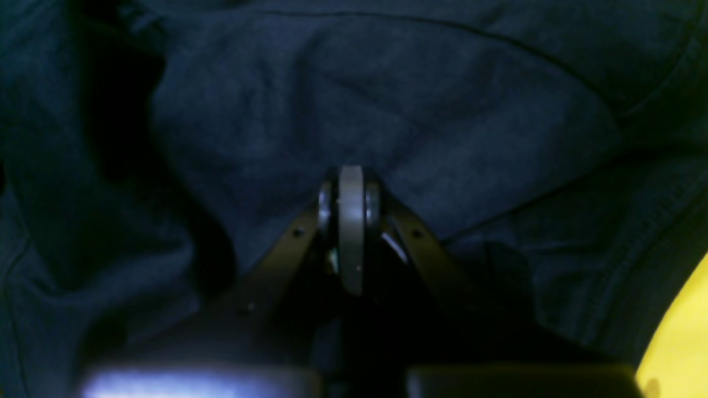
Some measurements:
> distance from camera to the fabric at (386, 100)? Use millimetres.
136 mm
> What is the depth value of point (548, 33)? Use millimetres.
128 mm
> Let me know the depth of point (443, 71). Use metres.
0.130 m
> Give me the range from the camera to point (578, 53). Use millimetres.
127 mm
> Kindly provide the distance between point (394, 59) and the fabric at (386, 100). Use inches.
0.7 in
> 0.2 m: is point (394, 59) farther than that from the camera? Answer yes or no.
no
